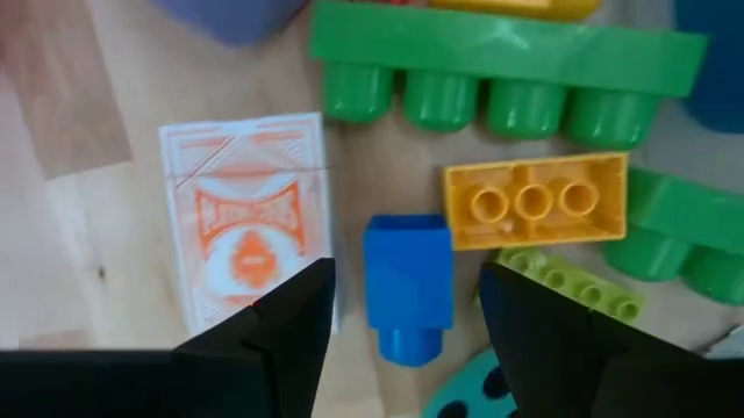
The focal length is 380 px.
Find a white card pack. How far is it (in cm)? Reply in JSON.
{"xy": [250, 226], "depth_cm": 15.4}
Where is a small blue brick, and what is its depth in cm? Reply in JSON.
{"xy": [409, 286], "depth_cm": 14.0}
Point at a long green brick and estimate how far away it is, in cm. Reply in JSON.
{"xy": [506, 70], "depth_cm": 12.5}
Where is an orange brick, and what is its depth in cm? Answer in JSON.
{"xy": [535, 201], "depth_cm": 14.2}
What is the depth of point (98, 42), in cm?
16.4
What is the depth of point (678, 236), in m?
0.130
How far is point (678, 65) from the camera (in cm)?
12.0
